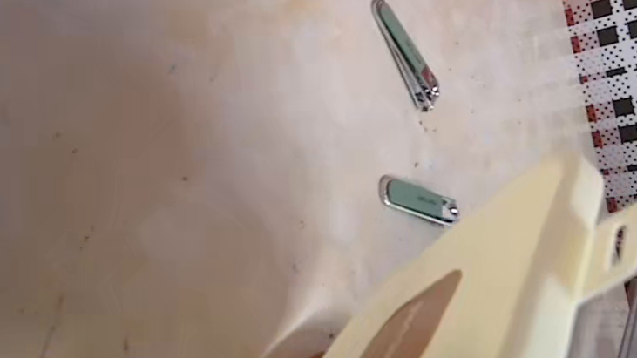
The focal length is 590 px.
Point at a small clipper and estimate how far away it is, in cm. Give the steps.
Pixel: (409, 62)
Endpoints: (383, 0), (432, 106)
Apparent span = sqrt((432 - 383)^2 + (106 - 0)^2) = 117 px
True span ≈ 5.5 cm
Distance from the camera = focal length * true span / apparent span = 590 * 5.5 / 117 = 27.7 cm
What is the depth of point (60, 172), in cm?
13.9
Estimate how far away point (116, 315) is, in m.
0.145
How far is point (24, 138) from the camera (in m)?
0.133
